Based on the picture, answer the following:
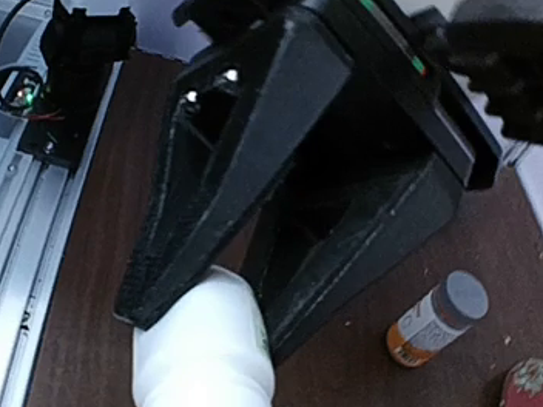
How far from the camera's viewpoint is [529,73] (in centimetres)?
8.9

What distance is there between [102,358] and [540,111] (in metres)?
0.390

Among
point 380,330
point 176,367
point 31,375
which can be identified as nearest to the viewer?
point 176,367

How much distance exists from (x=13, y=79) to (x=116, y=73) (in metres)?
0.137

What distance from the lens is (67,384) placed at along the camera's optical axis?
14.79 inches

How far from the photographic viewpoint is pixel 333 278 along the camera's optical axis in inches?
4.93

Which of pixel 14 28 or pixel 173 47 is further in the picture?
pixel 173 47

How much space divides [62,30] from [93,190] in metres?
0.164

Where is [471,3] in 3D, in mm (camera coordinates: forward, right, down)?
(93, 40, -38)

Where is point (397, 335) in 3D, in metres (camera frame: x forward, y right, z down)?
(0.511, 0.128, 0.133)

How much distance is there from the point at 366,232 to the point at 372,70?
39 millimetres

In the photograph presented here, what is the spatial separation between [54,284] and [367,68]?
0.387 metres

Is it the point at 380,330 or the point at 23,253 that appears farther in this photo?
the point at 380,330

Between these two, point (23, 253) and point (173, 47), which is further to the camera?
point (173, 47)

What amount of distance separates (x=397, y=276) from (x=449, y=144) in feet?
1.598

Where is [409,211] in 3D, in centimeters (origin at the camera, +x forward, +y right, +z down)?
(13.0, 3.5, 0.2)

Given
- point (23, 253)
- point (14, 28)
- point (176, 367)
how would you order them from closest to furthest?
point (176, 367) → point (23, 253) → point (14, 28)

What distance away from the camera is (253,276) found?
154 millimetres

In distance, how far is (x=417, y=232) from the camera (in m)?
0.132

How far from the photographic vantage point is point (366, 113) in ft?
0.436

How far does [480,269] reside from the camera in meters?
0.672

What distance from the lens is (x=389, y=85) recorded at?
0.122 m

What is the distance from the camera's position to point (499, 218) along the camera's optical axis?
0.773m
